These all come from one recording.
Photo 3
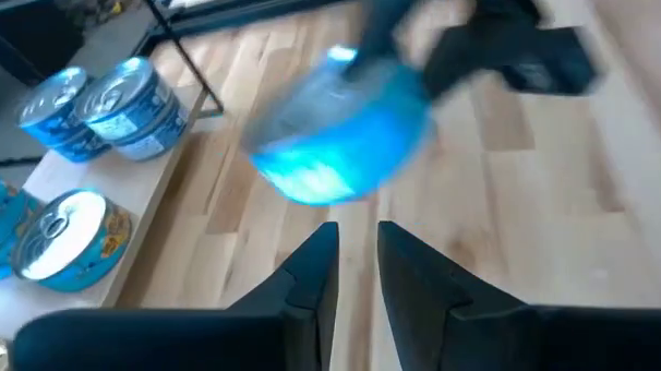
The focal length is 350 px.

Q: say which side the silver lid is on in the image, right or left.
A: left
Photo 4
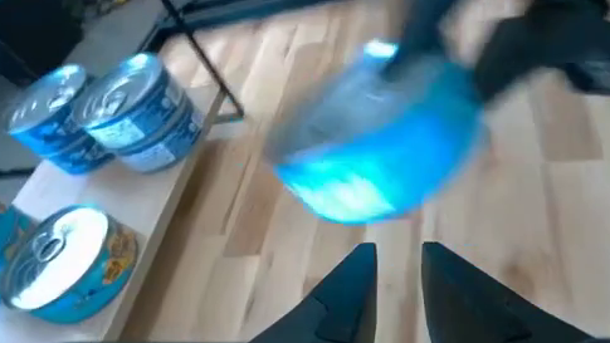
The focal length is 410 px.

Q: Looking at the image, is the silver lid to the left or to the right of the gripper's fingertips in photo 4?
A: left
